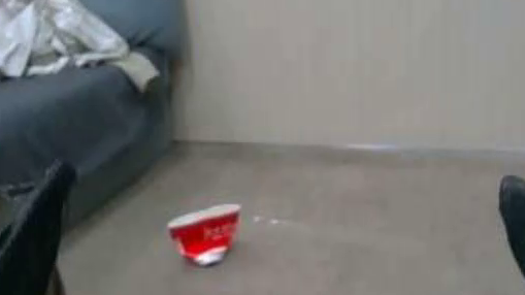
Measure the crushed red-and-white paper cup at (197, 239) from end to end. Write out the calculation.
Real size ≈ 13.3 cm
Edges: (176, 245), (236, 229)
Apparent size = √((236 − 176)² + (245 − 229)²) = 62 px
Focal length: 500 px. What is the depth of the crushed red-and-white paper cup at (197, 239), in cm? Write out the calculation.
Depth = focal length × real size ÷ apparent size = 500 × 13.3 ÷ 62 = 107.3 cm
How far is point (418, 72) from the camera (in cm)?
139.8
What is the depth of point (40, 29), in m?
1.388
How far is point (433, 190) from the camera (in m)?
1.236
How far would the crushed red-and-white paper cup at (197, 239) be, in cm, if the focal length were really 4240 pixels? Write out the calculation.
Depth = focal length × real size ÷ apparent size = 4240 × 13.3 ÷ 62 = 909.5 cm
